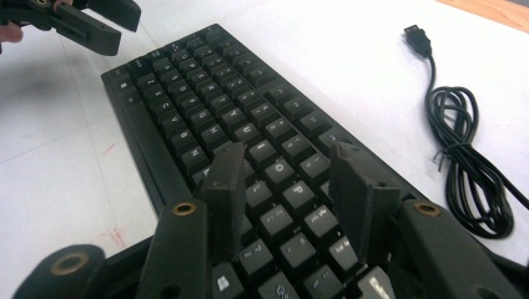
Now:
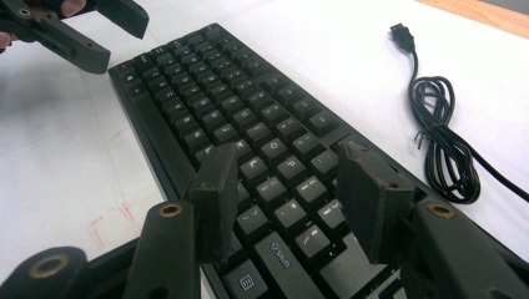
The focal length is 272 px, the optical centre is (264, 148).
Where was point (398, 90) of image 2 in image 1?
[414, 100]
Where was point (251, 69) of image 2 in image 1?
[254, 77]
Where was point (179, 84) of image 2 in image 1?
[176, 93]
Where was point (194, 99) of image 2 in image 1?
[192, 110]
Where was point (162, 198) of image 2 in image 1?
[157, 223]
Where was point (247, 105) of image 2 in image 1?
[250, 119]
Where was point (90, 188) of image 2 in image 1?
[79, 210]
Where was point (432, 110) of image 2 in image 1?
[452, 125]
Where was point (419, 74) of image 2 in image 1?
[438, 83]
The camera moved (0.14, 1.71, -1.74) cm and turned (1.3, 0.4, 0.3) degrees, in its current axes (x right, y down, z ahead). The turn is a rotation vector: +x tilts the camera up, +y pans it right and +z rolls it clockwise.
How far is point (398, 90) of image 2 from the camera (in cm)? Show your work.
In image 1: (414, 100)
Lens distortion: small
With the camera's turn undone = (414, 100) rotated by (-1.3, -0.4, -0.3) degrees = (411, 106)
Shift in y = 106 − 90 = 16 px
Pixels from centre = 106 − 148 = -42 px
Depth = (focal length × move down − pixels from centre × move ahead) / shift = (272 × 1.71 − (-42) × (-1.74)) / 16 = (465.12 − 73.08) / 16 = 392.04 / 16 = 24.5 cm
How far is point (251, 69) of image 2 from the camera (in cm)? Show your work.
In image 1: (254, 77)
Lens distortion: small
With the camera's turn undone = (254, 77) rotated by (-1.3, -0.4, -0.3) degrees = (252, 84)
Shift in y = 84 − 69 = 15 px
Pixels from centre = 84 − 148 = -64 px
Depth = (focal length × move down − pixels from centre × move ahead) / shift = (272 × 1.71 − (-64) × (-1.74)) / 15 = (465.12 − 111.36) / 15 = 353.76 / 15 = 23.6 cm
